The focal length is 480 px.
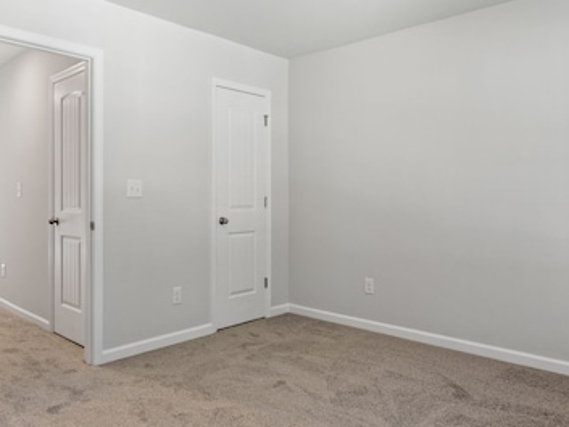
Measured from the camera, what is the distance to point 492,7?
11.2 feet

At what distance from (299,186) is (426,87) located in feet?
4.56

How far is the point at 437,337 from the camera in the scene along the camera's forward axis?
372cm

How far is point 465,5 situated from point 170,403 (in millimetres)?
3158

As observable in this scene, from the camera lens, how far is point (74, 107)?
3460 millimetres

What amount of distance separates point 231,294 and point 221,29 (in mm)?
2156

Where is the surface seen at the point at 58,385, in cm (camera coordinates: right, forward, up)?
(-132, 264, -101)

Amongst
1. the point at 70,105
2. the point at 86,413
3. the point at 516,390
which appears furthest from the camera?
the point at 70,105

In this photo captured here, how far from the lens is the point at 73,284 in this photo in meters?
3.47

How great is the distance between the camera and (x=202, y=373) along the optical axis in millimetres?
2942

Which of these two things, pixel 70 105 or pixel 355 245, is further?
pixel 355 245

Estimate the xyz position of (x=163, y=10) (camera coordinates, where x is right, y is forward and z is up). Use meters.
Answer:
(-0.85, 3.24, 1.41)

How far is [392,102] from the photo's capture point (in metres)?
3.92

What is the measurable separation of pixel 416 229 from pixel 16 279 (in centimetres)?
356

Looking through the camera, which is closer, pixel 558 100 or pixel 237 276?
pixel 558 100

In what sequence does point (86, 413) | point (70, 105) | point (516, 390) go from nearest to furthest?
point (86, 413) → point (516, 390) → point (70, 105)

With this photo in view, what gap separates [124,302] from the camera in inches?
125

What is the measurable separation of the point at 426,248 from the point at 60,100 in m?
3.09

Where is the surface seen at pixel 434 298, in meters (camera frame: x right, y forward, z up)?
(1.10, 3.75, -0.64)

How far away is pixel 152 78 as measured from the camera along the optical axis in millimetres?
3359

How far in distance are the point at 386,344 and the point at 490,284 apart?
2.80 ft

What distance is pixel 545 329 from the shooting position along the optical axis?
10.8 feet
